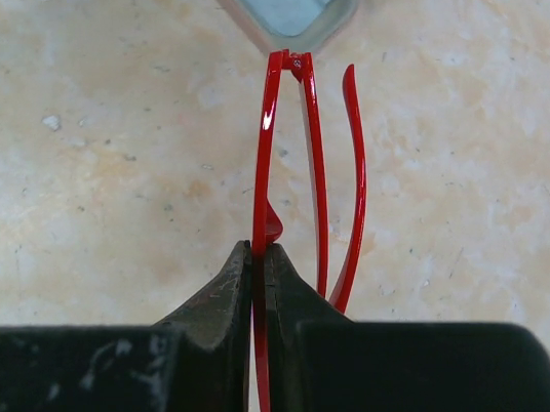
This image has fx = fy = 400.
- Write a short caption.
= A black gripper holds red glasses above a beige stone-like surface.
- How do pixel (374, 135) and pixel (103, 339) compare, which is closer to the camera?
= pixel (103, 339)
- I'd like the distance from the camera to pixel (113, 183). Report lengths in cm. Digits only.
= 22.0
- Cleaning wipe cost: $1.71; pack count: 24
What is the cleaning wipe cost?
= $1.71
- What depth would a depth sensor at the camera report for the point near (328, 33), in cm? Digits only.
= 24.5
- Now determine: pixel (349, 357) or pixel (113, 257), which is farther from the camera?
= pixel (113, 257)
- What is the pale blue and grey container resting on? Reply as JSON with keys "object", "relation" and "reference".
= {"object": "pale blue and grey container", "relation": "on", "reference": "beige mottled surface"}
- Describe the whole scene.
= A dark gripper holds a glossy red object that looks like a pair of glasses seen edge-on. Below it is a beige, mottled stone-like surface. At the top edge, part of a greyish container with a pale blue interior is visible.
